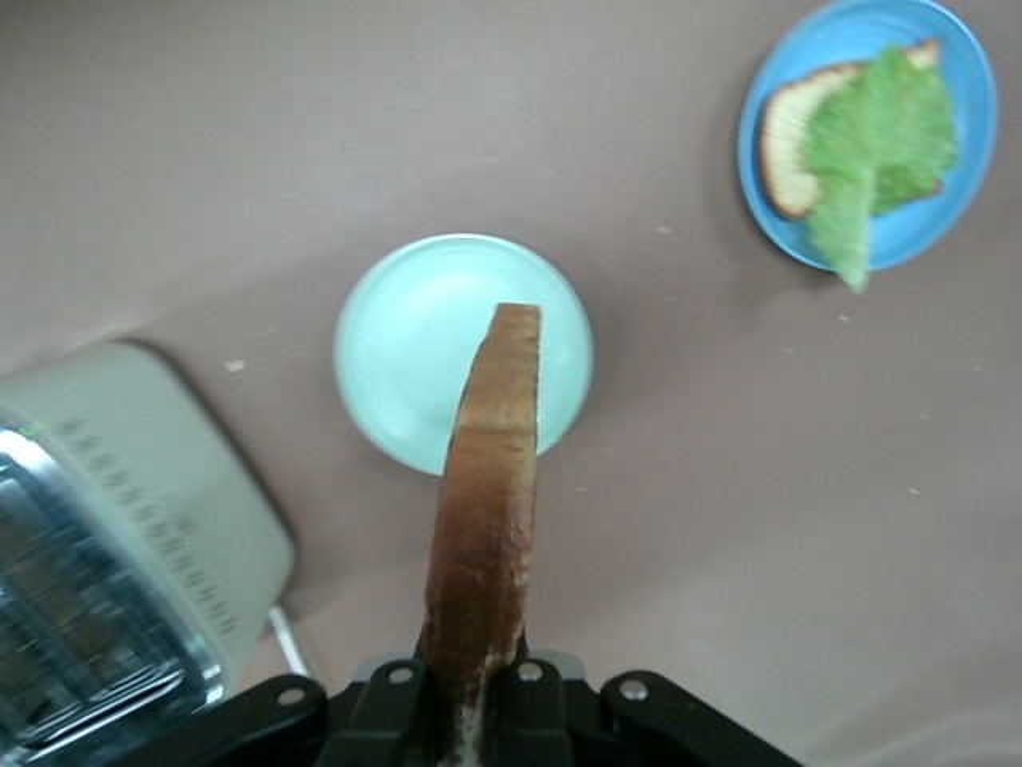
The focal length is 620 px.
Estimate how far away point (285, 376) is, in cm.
51.0
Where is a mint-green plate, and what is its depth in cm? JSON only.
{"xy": [400, 344], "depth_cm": 50.2}
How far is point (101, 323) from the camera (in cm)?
48.7
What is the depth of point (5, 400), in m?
0.341
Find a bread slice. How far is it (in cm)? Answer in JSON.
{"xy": [487, 497], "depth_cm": 11.5}
